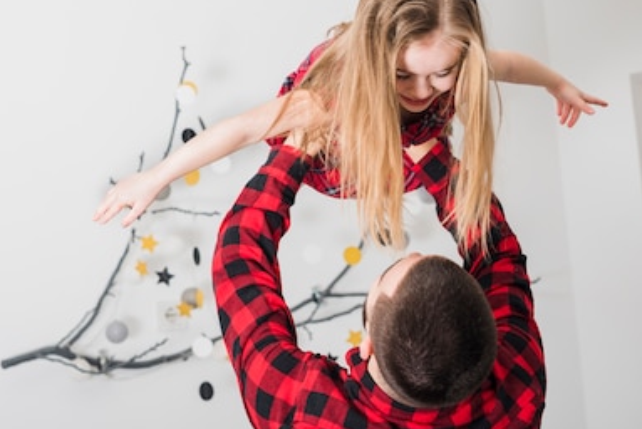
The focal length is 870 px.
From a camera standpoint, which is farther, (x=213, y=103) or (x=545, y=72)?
(x=213, y=103)

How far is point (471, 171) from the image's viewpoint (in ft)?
4.81

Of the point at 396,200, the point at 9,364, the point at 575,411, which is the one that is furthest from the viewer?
the point at 575,411

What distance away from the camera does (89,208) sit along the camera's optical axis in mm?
2619

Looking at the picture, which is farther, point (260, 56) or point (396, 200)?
point (260, 56)

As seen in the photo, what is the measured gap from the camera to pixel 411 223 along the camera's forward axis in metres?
2.82

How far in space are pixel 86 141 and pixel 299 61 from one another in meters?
0.74

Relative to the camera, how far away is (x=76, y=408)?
2568mm

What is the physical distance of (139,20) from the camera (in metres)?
2.71

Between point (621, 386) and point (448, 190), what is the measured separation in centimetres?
163

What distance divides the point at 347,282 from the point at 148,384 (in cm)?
70

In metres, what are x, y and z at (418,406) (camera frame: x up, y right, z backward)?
(-0.25, 0.13, -1.16)

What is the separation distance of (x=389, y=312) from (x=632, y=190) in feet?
6.53

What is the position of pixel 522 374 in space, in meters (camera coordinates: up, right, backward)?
(-0.23, 0.29, -1.27)

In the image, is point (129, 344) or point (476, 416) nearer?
point (476, 416)

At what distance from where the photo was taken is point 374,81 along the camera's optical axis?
1423 mm

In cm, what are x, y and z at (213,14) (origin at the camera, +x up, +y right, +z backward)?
(65, -35, -277)

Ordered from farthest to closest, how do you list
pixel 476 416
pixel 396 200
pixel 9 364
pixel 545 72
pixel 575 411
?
pixel 575 411, pixel 9 364, pixel 545 72, pixel 396 200, pixel 476 416

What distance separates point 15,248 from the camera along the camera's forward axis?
255 cm

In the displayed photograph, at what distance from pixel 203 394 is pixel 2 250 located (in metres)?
0.74

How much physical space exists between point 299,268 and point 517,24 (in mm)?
1138

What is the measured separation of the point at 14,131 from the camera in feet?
8.45

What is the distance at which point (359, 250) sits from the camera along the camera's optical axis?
9.09 ft
